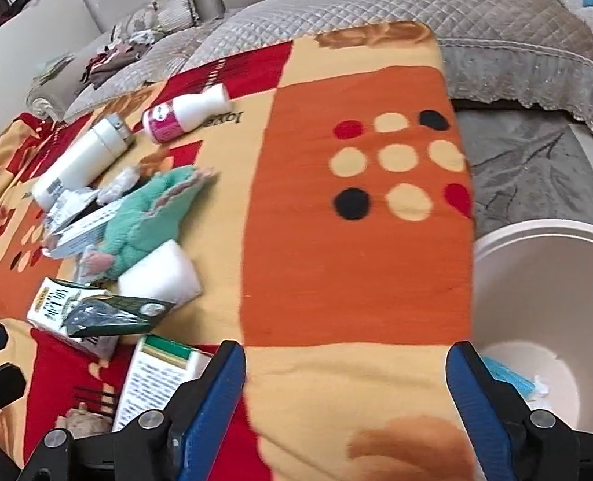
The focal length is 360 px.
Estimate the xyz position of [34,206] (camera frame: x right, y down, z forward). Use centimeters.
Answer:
(-48.6, -6.8, 52.6)

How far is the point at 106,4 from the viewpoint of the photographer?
63.01 inches

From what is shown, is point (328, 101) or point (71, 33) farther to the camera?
point (71, 33)

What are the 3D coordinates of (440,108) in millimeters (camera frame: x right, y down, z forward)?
(132, -127, 301)

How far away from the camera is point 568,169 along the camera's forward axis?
0.765 metres

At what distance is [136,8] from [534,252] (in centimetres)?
211.8

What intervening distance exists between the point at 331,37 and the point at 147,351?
498 millimetres

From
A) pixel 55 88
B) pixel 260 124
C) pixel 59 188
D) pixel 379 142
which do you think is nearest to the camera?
pixel 379 142

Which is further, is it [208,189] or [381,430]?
[208,189]

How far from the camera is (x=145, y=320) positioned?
193 millimetres

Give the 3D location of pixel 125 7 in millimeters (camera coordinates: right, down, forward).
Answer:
(-1034, -1349, 1577)

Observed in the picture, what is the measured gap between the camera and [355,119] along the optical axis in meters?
0.324

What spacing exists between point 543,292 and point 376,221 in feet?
0.760

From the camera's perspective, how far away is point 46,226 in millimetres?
395

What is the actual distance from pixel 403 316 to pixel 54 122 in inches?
38.64

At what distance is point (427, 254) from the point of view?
0.212 metres

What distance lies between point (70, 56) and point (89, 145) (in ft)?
5.811

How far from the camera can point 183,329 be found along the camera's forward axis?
0.790 feet

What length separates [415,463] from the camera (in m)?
0.141

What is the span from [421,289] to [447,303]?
0.057 feet

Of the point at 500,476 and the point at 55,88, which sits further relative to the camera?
the point at 55,88

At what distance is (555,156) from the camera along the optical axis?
805mm

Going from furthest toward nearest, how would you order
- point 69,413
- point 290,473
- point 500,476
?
point 69,413
point 290,473
point 500,476
